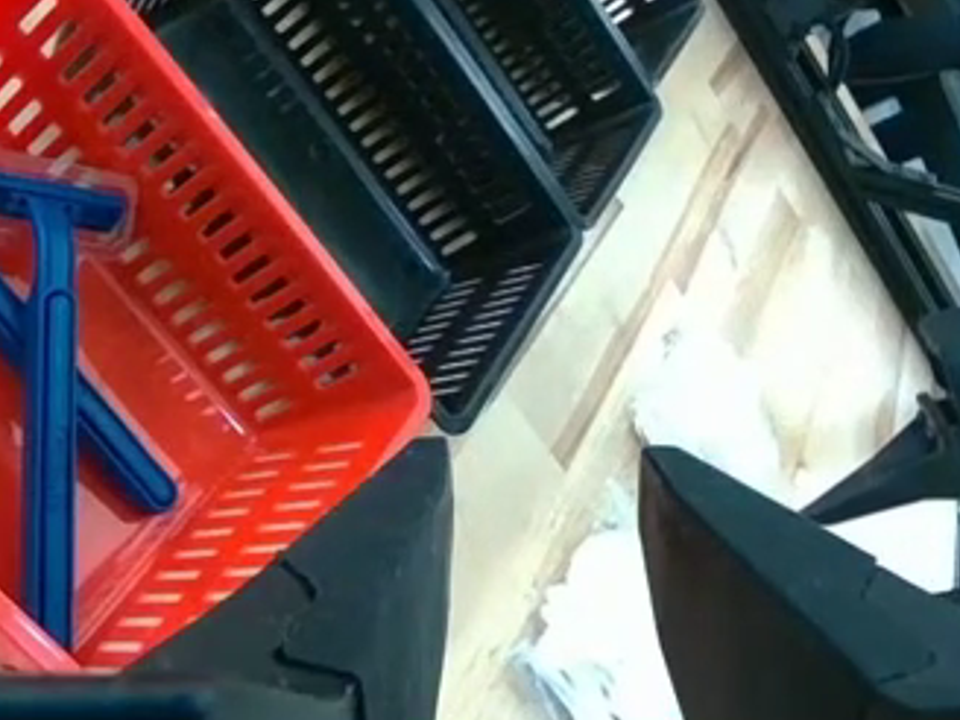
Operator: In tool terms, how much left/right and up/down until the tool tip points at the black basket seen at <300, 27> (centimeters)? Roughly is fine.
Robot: 7 cm left and 4 cm up
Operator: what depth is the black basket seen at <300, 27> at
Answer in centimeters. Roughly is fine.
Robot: 32 cm
